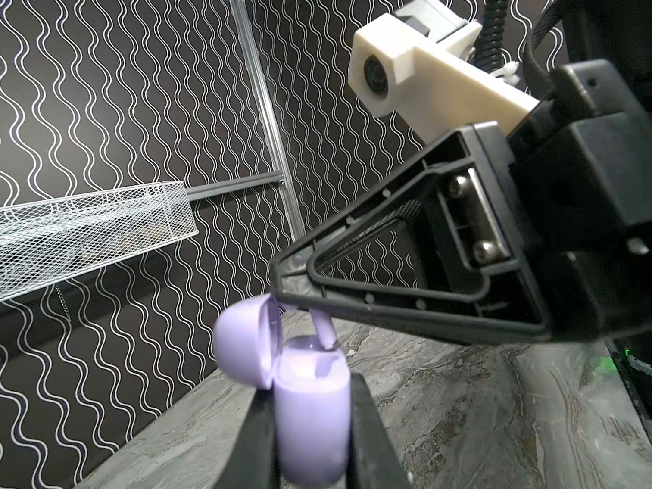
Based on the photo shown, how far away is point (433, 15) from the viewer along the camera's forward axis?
126 mm

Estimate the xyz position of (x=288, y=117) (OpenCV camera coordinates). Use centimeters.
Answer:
(-12.7, -39.8, 93.7)

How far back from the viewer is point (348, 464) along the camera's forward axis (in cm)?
7.4

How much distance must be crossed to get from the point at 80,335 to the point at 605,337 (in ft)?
2.31

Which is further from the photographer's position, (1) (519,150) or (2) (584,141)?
(1) (519,150)

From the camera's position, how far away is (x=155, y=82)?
681 millimetres

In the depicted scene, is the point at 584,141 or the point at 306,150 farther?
the point at 306,150

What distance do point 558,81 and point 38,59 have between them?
792 millimetres

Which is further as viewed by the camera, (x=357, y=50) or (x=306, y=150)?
(x=306, y=150)

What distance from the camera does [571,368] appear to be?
43.6cm

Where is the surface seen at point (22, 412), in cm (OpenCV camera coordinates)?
(-48.4, 25.1, 46.0)

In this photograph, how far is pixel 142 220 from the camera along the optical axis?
1.657 ft

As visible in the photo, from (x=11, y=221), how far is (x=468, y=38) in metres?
0.66

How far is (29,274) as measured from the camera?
38.4 cm

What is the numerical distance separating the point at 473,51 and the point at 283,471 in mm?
172

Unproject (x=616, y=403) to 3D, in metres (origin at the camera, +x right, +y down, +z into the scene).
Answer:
(0.348, 0.177, 0.372)

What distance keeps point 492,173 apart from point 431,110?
56mm

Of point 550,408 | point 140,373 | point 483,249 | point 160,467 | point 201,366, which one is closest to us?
point 483,249

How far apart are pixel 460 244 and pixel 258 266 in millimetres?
842

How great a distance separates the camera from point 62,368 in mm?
503

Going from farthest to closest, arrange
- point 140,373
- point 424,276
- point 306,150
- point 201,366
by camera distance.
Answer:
point 306,150 → point 201,366 → point 140,373 → point 424,276

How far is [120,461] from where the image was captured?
49.5 centimetres

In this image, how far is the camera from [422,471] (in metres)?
0.36
